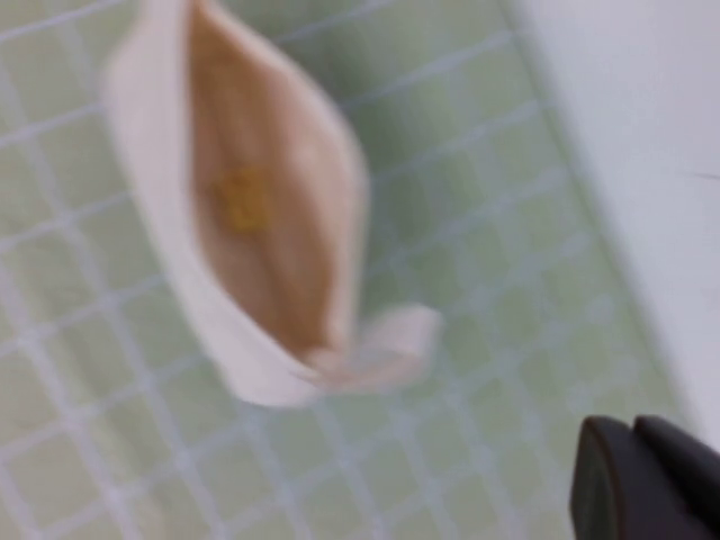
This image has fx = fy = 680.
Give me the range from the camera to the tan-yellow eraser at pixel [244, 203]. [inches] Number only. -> 16.1
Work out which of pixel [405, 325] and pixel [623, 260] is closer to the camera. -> pixel [405, 325]
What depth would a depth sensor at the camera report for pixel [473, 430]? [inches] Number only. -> 18.5
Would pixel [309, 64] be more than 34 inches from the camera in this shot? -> No
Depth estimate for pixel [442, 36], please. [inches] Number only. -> 18.8
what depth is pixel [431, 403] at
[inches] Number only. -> 18.0
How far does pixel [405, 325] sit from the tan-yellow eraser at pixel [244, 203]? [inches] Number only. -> 5.2
